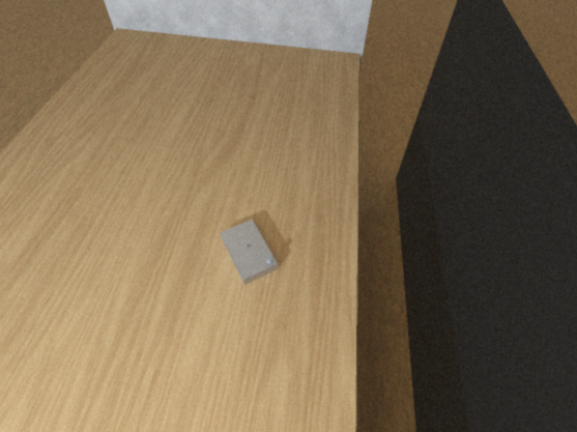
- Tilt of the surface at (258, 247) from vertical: 90 deg
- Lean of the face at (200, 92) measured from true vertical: 90 deg
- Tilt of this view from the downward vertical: 36 deg
